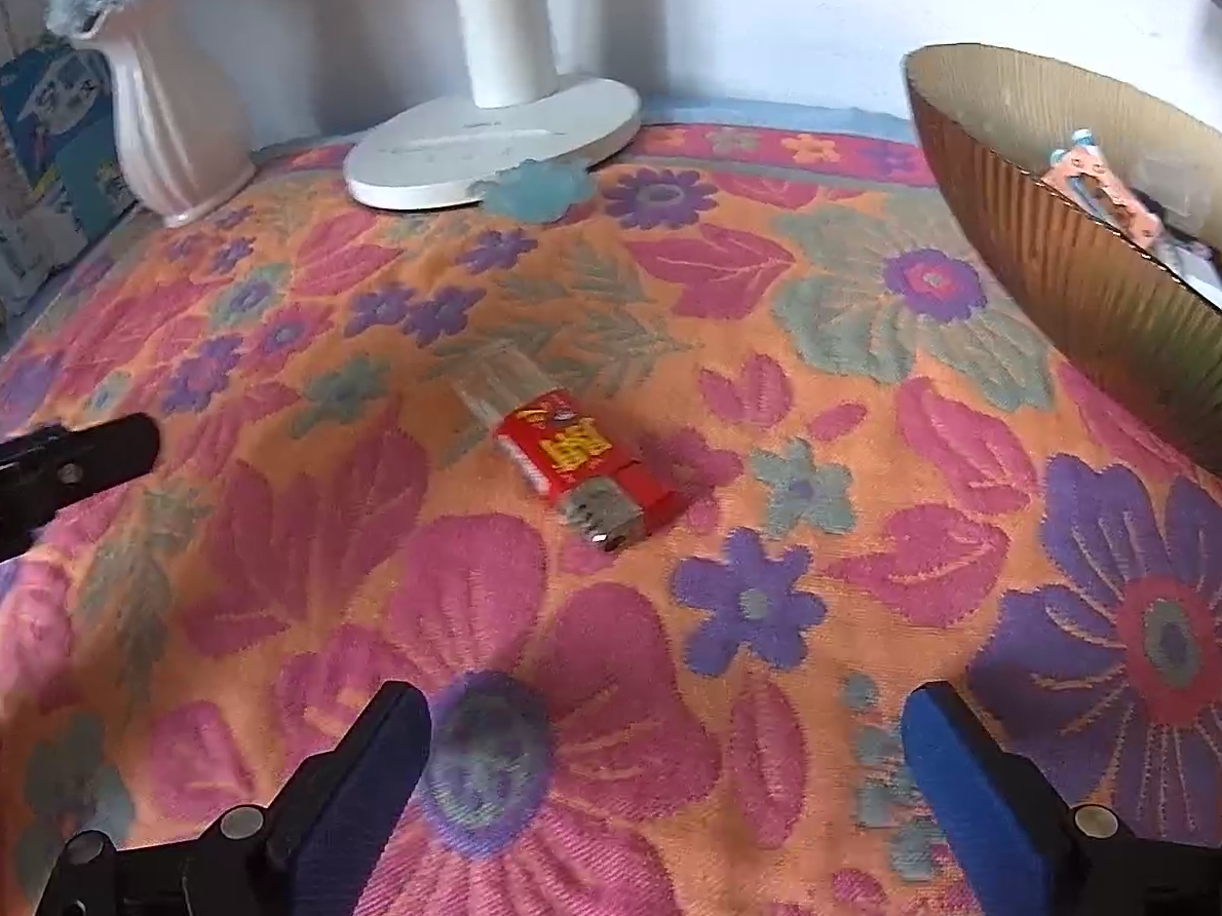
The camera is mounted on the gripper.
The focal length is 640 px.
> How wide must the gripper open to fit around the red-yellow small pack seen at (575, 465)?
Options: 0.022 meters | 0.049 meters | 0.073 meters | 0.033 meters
0.022 meters
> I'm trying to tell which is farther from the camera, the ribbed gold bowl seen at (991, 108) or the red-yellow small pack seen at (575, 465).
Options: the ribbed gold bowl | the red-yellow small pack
the ribbed gold bowl
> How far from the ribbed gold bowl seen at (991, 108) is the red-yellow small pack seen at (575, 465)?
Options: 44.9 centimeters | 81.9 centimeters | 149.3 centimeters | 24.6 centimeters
24.6 centimeters
